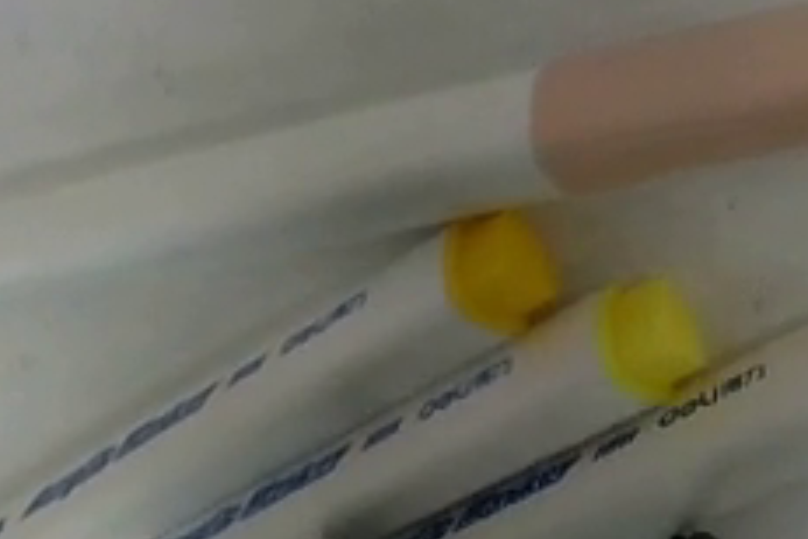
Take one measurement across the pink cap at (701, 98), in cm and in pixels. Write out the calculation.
Physical size: about 1.2 cm
Endpoints: (686, 28), (716, 161)
Apparent size = sqrt((716 - 686)^2 + (161 - 28)^2) = 136 px
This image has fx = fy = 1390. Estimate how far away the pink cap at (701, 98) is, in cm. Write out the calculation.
Distance from the camera = focal length * physical size / apparent size = 1390 * 1.2 / 136 = 12.3 cm
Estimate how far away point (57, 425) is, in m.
0.166
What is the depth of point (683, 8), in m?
0.127
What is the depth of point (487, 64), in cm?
13.4
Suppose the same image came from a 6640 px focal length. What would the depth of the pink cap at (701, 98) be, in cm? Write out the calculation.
Distance from the camera = focal length * physical size / apparent size = 6640 * 1.2 / 136 = 58.6 cm
